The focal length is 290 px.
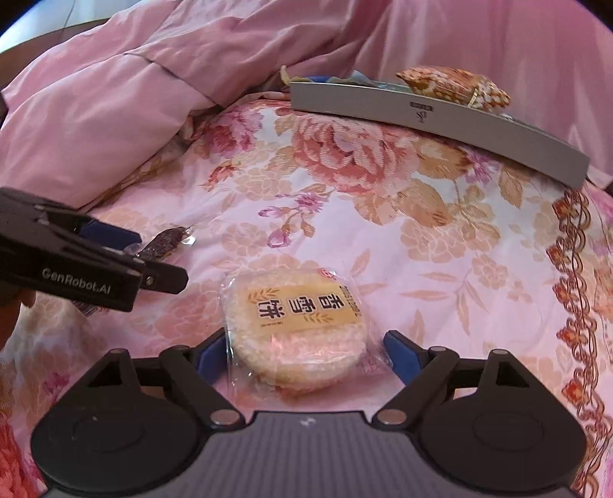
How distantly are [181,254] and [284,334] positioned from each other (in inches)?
5.30

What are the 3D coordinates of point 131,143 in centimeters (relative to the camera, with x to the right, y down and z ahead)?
(-21.2, -14.7, 26.6)

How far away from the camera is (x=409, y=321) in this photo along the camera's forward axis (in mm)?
165

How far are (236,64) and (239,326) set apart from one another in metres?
0.377

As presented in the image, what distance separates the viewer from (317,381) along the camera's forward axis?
0.108 metres

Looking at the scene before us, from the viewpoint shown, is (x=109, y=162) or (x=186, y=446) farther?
(x=109, y=162)

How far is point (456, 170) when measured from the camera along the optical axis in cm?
24.1

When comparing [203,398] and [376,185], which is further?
[376,185]

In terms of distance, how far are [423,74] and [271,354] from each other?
0.930ft

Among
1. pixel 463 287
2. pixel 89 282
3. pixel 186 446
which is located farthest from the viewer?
pixel 463 287

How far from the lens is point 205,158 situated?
343 mm

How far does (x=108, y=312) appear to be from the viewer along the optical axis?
0.509 feet

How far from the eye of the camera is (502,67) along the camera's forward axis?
0.314 metres

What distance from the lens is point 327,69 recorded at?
0.404m

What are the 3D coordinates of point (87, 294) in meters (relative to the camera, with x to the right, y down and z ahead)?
(-0.092, 0.012, 0.091)

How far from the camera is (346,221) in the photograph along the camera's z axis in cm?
24.2

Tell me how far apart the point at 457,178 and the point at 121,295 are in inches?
11.15

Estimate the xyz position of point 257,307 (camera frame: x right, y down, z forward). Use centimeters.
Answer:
(-2.4, 1.8, 12.5)

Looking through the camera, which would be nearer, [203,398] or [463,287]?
[203,398]

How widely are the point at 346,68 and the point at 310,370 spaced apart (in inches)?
20.48

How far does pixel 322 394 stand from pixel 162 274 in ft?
0.359

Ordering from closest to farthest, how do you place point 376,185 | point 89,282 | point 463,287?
1. point 89,282
2. point 463,287
3. point 376,185

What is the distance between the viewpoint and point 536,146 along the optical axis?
0.591 feet
